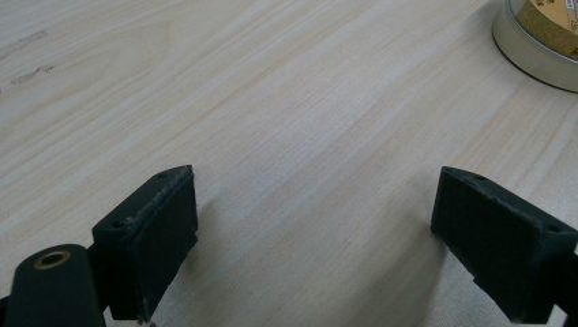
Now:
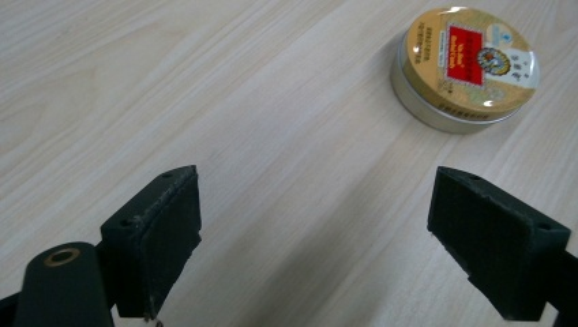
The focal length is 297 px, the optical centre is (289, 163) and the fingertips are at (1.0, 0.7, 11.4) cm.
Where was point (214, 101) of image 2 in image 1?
[294, 53]
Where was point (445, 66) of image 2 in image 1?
[576, 8]
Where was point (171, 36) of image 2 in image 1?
out of view
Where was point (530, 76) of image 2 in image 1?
out of view
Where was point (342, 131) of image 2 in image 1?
[442, 87]
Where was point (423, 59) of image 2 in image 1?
[546, 1]
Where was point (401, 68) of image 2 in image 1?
[514, 18]
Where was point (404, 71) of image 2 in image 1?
[519, 19]
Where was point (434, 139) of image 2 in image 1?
[558, 99]
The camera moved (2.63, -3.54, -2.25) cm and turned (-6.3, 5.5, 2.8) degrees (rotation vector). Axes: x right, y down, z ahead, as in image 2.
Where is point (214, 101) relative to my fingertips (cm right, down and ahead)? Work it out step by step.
In image 1: (294, 53)
Lens distortion: small
Corrected for the turn = (294, 53) rotated by (6.3, -5.5, -2.8) degrees = (258, 14)
Disparity in y = 14 − 101 = -87 px
Pixels from centre = 14 − 163 = -149 px
Depth = (focal length × move down − pixels from centre × move ahead) ÷ disparity = (297 × (-3.54) − (-149) × (-2.25)) ÷ (-87) = (-1051.38 − 335.25) ÷ (-87) = -1386.63 ÷ (-87) = 15.9 cm
Right of the camera = (x − centre x) × depth ÷ focal length = (214 − 289) × 15.9 ÷ 297 = -4.0 cm
Down from the camera = (y − centre y) × depth ÷ focal length = (101 − 163) × 15.9 ÷ 297 = -3.3 cm
Offset = (right, down, depth) − fingertips = (-4.0, -3.3, 15.9) − (1.0, 0.7, 11.4) = (-5.0, -4.0, 4.5) cm
Would the fingertips close on that exact spot? no
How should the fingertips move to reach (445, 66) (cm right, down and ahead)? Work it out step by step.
In image 1: (576, 8)
Lens distortion: small
Corrected for the turn = (576, 8) rotated by (6.3, -5.5, -2.8) degrees = (533, -34)
Disparity in y = -34 − 66 = -100 px
Pixels from centre = -34 − 163 = -197 px
Depth = (focal length × move down − pixels from centre × move ahead) ÷ disparity = (297 × (-3.54) − (-197) × (-2.25)) ÷ (-100) = (-1051.38 − 443.25) ÷ (-100) = -1494.63 ÷ (-100) = 14.9 cm
Right of the camera = (x − centre x) × depth ÷ focal length = (445 − 289) × 14.9 ÷ 297 = 7.8 cm
Down from the camera = (y − centre y) × depth ÷ focal length = (66 − 163) × 14.9 ÷ 297 = -4.9 cm
Offset = (right, down, depth) − fingertips = (7.8, -4.9, 14.9) − (1.0, 0.7, 11.4) = (6.8, -5.6, 3.5) cm
Would the fingertips close on that exact spot? no
